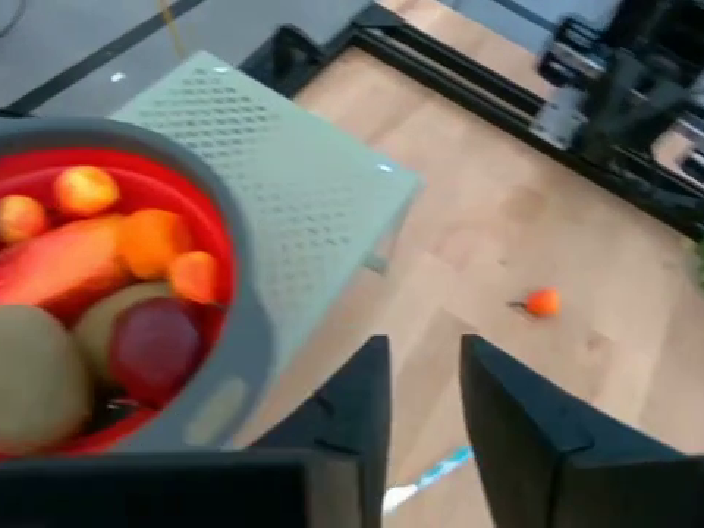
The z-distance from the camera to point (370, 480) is 7 centimeters.
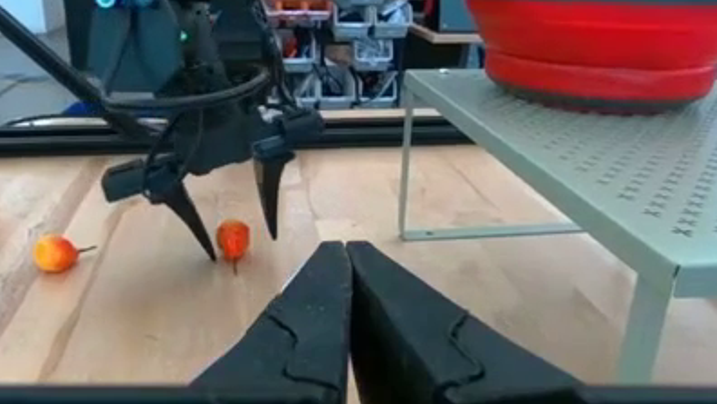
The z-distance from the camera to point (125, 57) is 36 centimeters.
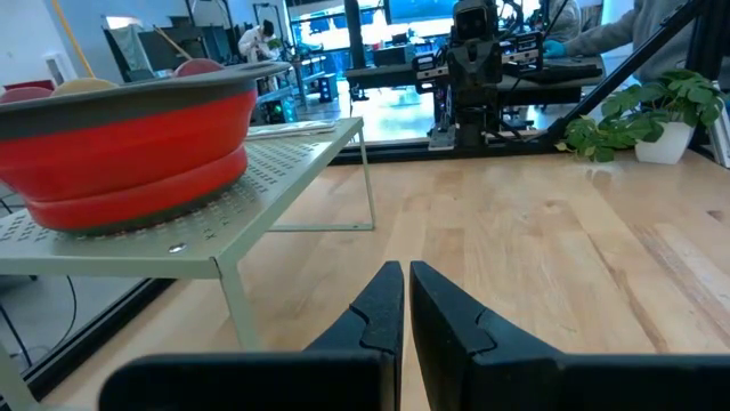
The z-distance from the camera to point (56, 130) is 17 centimeters.
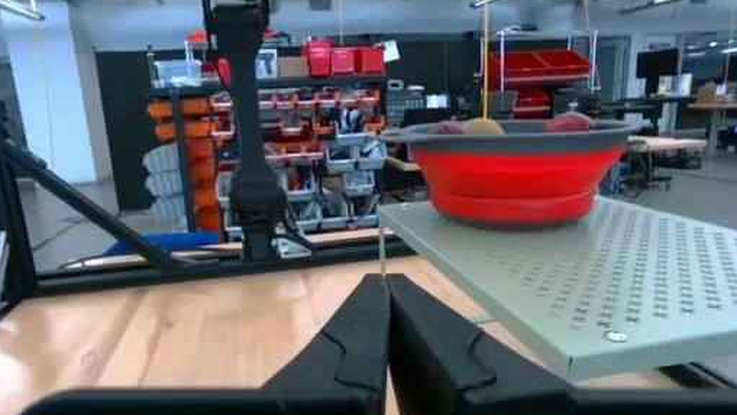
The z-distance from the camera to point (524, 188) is 37 centimeters.
